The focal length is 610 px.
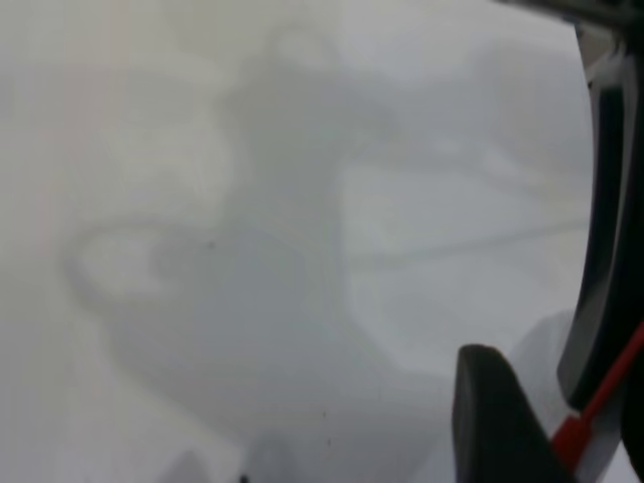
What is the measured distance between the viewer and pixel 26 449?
0.771ft

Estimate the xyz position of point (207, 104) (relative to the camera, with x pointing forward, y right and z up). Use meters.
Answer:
(0.344, -0.067, 0.081)

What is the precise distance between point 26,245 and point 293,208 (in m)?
0.131

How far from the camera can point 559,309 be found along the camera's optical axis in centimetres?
37.5

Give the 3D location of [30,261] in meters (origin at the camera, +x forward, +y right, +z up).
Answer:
(0.268, -0.128, -0.005)

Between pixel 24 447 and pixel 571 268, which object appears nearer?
pixel 24 447

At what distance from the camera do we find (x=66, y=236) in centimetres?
27.9

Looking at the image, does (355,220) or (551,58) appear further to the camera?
(551,58)

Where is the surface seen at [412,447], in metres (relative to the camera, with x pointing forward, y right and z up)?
(0.302, 0.041, -0.097)

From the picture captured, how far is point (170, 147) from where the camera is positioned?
1.056 ft

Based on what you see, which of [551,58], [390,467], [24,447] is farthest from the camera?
[551,58]

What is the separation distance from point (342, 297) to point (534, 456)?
0.785 ft

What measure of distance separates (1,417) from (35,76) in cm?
16.7

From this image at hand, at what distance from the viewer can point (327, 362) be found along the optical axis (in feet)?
0.997

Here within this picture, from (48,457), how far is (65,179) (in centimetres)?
12.5

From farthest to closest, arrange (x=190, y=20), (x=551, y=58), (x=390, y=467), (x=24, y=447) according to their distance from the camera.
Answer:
(x=551, y=58) → (x=190, y=20) → (x=390, y=467) → (x=24, y=447)

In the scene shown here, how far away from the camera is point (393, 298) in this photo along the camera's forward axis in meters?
0.335

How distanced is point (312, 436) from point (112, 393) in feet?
0.297

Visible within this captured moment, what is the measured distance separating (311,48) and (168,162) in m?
0.134

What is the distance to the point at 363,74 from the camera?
1.312ft

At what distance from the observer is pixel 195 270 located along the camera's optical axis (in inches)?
11.71

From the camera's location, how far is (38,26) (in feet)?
1.061

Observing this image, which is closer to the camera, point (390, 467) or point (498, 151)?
point (390, 467)
